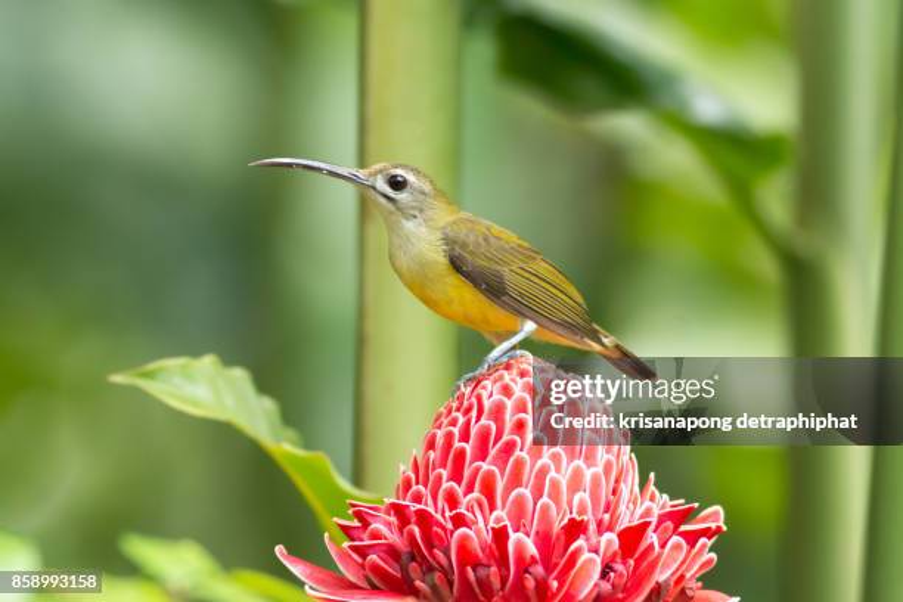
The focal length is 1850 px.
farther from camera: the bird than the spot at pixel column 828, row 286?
no
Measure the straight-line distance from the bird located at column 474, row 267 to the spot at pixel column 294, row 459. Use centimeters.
Estimated: 9.1 centimetres.
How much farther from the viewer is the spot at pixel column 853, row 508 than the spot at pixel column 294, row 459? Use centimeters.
13.0 centimetres farther.
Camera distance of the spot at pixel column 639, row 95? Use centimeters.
Approximately 80.9 centimetres.
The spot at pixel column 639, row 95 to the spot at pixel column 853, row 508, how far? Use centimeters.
It comes to 20.3 centimetres.
